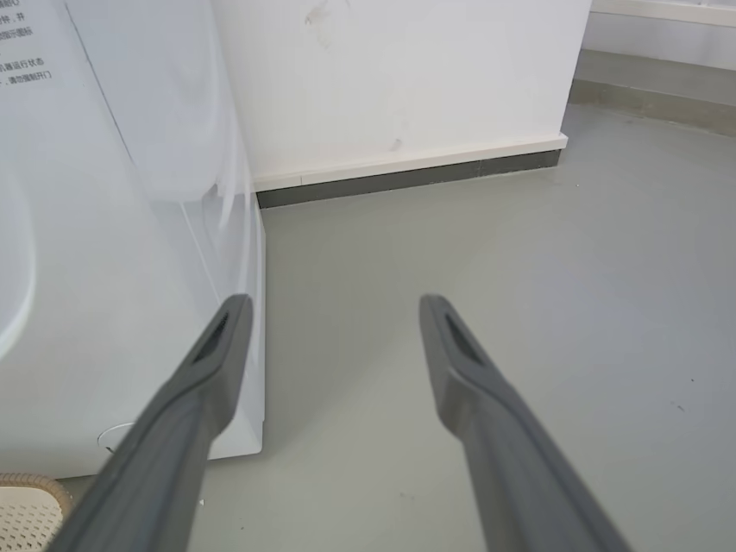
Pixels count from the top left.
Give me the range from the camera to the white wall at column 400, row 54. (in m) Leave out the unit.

0.802

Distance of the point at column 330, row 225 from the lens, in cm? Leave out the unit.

91.2

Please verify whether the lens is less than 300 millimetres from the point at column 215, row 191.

No.

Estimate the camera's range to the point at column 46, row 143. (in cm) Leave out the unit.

22.5

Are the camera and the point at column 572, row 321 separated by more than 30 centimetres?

Yes.

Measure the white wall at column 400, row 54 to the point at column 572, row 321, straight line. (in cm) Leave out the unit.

55.8

